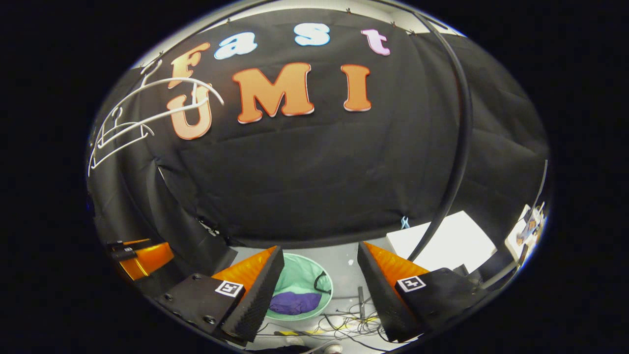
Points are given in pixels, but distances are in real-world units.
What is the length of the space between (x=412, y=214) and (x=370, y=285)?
150.4 cm

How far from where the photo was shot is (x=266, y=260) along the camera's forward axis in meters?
0.114

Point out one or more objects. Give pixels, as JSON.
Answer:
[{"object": "purple garment", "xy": [294, 302]}]

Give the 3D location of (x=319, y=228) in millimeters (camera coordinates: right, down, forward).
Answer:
(33, 439, 1226)

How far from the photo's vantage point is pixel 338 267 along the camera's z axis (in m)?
1.236

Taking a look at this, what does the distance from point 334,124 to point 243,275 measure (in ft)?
2.695

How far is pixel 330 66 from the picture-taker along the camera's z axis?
1.946ft

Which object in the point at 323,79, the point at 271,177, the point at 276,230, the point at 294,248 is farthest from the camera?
the point at 294,248

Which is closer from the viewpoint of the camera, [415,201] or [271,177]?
[271,177]

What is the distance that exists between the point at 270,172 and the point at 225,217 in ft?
1.856

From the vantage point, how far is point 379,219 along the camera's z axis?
1.255 metres

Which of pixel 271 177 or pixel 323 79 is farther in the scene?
pixel 271 177

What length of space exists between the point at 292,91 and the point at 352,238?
140.2cm

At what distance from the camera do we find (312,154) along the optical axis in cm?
85.9

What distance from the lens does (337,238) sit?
1.343 metres

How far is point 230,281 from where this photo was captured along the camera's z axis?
0.072 metres

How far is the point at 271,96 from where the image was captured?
640 mm

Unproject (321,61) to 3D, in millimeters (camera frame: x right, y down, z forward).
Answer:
(30, -676, 572)
